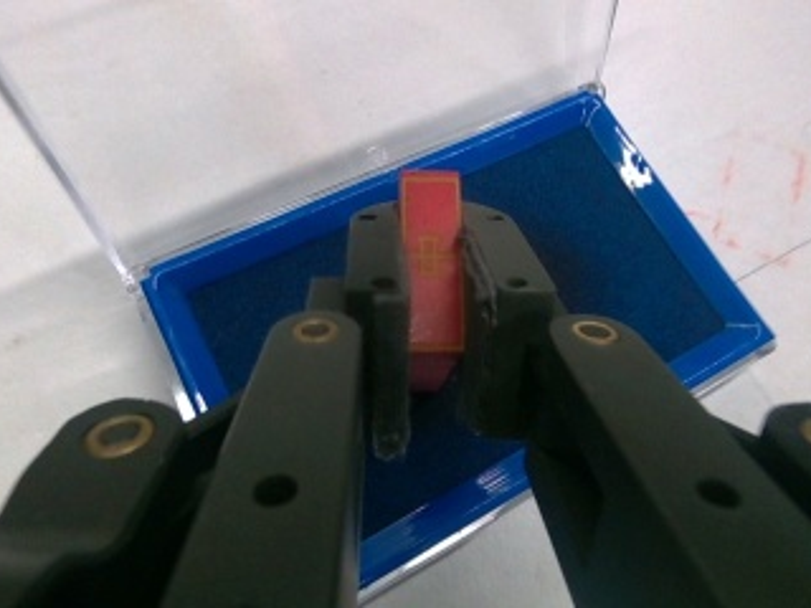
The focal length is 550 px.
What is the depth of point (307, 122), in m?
0.162
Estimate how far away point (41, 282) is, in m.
0.139
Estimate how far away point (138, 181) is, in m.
0.151
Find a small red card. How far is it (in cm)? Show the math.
Location: (432, 272)
Edge pixels: (430, 170), (434, 388)
Apparent size = √((434 − 430)² + (388 − 170)²) = 218 px
Real size ≈ 4.5 cm
Depth = focal length × real size / apparent size = 550 × 4.5 / 218 = 11.4 cm
